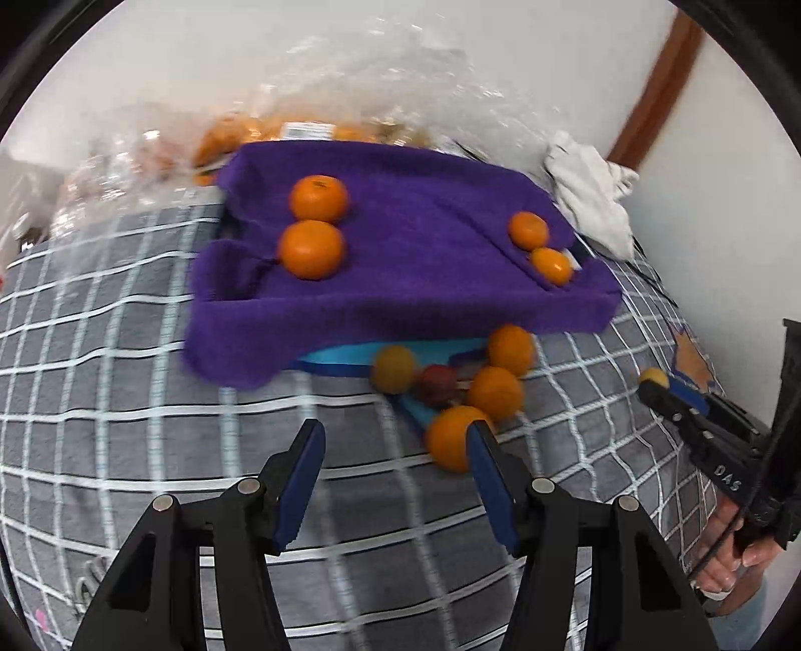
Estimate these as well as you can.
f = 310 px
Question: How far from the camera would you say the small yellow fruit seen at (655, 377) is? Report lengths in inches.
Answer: 6 in

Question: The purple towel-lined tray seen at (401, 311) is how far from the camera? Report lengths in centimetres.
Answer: 16 cm

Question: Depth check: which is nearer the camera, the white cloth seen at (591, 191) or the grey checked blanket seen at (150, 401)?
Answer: the grey checked blanket

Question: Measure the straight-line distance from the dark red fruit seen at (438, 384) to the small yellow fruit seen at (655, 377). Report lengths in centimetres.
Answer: 17 cm

